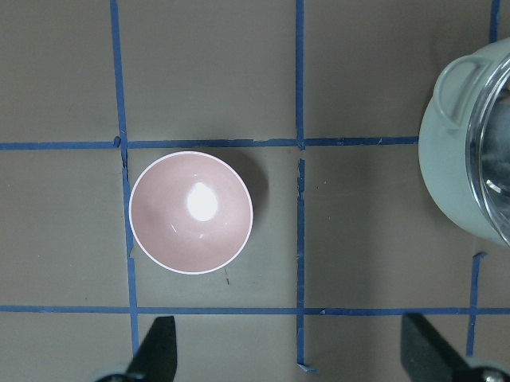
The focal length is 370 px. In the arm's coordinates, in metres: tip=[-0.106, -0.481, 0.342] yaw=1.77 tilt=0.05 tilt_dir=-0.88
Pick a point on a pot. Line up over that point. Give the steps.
Pot: pixel (464, 133)
Where the gripper would land: (278, 201)
Offset right in the picture ≈ 0.179 m
Offset up in the picture ≈ 0.085 m
Picture right, in the arm's axes = (cos(yaw), sin(yaw)) = (cos(1.77), sin(1.77)) = (-0.198, 0.980)
Picture up, in the arm's axes = (-sin(yaw), cos(yaw)) = (-0.980, -0.198)
Move = offset right · picture right + offset up · picture up = 0.179 · (-0.198, 0.980) + 0.085 · (-0.980, -0.198) = (-0.119, 0.159) m
New position = tip + move = (-0.106, -0.481) + (-0.119, 0.159) = (-0.225, -0.322) m
Distance to move = √((-0.119)² + 0.159²) = 0.199 m
Already lined up (within 0.02 m)? 0.199 ≥ 0.02, so no
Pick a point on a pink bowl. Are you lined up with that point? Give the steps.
Pink bowl: pixel (190, 202)
Where the gripper would land: (278, 201)
Offset right in the picture ≈ -0.118 m
Offset up in the picture ≈ 0.000 m
Picture right, in the arm's axes = (cos(yaw), sin(yaw)) = (cos(1.77), sin(1.77)) = (-0.198, 0.980)
Picture up, in the arm's axes = (-sin(yaw), cos(yaw)) = (-0.980, -0.198)
Move = offset right · picture right + offset up · picture up = -0.118 · (-0.198, 0.980) + 0.000 · (-0.980, -0.198) = (0.023, -0.116) m
New position = tip + move = (-0.106, -0.481) + (0.023, -0.116) = (-0.083, -0.597) m
Distance to move = √(0.023² + (-0.116)²) = 0.118 m
Lined up (within 0.02 m)? 0.118 ≥ 0.02, so no
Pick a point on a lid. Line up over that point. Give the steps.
Lid: pixel (496, 187)
Where the gripper would land: (278, 201)
Offset right in the picture ≈ 0.260 m
Offset up in the picture ≈ 0.023 m
Picture right, in the arm's axes = (cos(yaw), sin(yaw)) = (cos(1.77), sin(1.77)) = (-0.198, 0.980)
Picture up, in the arm's axes = (-sin(yaw), cos(yaw)) = (-0.980, -0.198)
Move = offset right · picture right + offset up · picture up = 0.260 · (-0.198, 0.980) + 0.023 · (-0.980, -0.198) = (-0.074, 0.250) m
New position = tip + move = (-0.106, -0.481) + (-0.074, 0.250) = (-0.180, -0.231) m
Distance to move = √((-0.074)² + 0.250²) = 0.261 m
Already lined up (within 0.02 m)? 0.261 ≥ 0.02, so no
